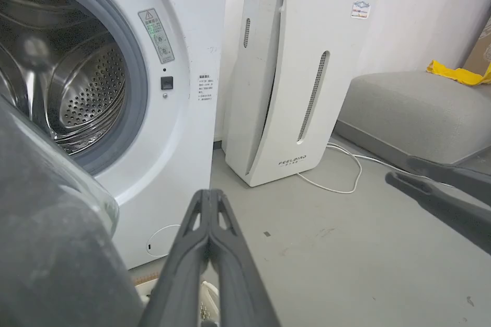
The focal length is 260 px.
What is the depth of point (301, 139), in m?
0.962
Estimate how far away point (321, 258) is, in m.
0.773
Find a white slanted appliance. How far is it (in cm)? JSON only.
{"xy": [301, 35], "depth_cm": 68.5}
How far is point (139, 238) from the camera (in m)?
0.611
